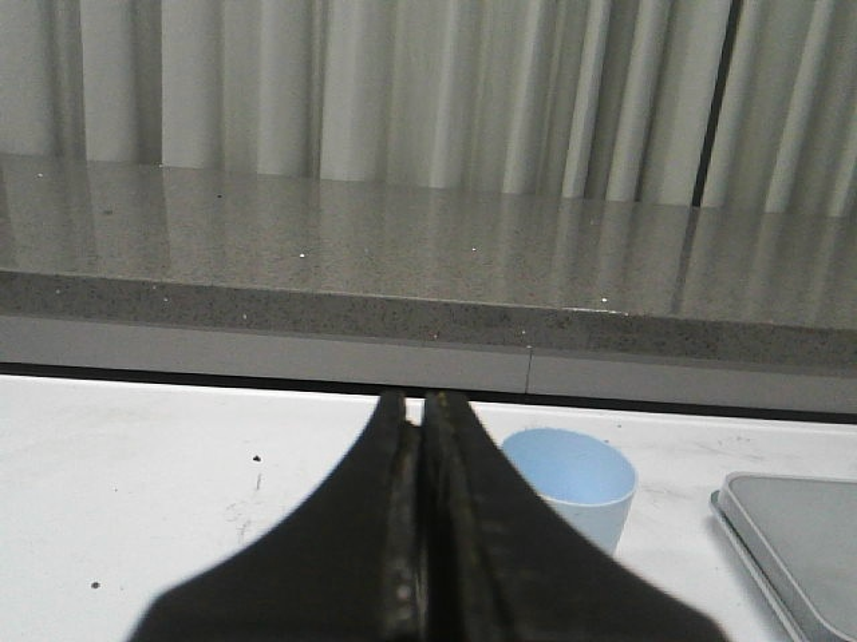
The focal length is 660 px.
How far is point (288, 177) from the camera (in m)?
1.079
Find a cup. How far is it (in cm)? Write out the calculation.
Position in the image: (579, 474)
Endpoints: (534, 428), (625, 519)
Size in pixels = √((625 − 534)² + (519 − 428)²) = 129 px
True size ≈ 7.5 cm
Depth = focal length × true size ÷ size in pixels = 660 × 7.5 ÷ 129 = 38.4 cm
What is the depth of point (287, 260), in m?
0.648
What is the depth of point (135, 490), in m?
0.439
